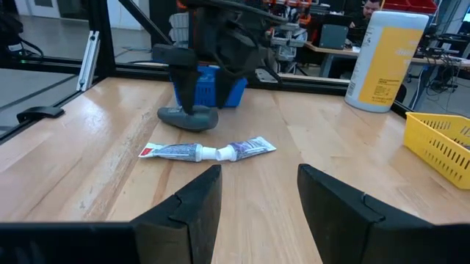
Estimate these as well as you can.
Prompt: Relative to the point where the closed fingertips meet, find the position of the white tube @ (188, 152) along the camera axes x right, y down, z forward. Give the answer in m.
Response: (-0.074, 0.008, 0.214)

